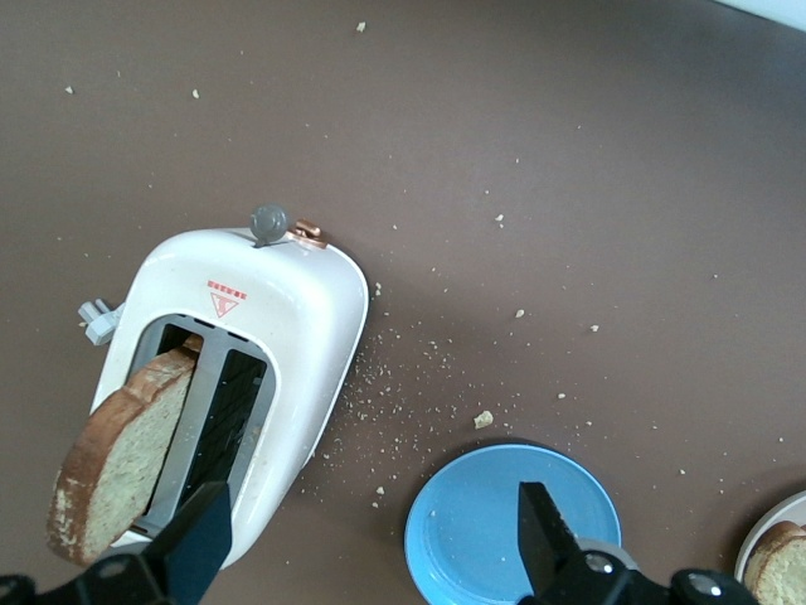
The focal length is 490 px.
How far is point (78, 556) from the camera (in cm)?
24.6
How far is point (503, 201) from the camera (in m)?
0.425
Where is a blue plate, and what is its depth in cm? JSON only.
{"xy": [462, 560], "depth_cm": 47.5}
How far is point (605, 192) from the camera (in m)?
0.419
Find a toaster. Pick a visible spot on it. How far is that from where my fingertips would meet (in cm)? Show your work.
Where the fingertips would meet: pixel (376, 492), depth ≈ 16.4 cm
Toaster: pixel (272, 299), depth ≈ 28.4 cm
Forward = object depth - fingertip depth = 28.4 - 16.4 = 12.0 cm
Right of the fingertips ≈ -6.8 cm
Down from the fingertips ≈ -6.7 cm
Total distance = √(forward² + right² + down²) = √(12.0² + (-6.8)² + (-6.7)²) = 15.3 cm
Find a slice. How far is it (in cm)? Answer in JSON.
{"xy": [107, 478], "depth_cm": 24.3}
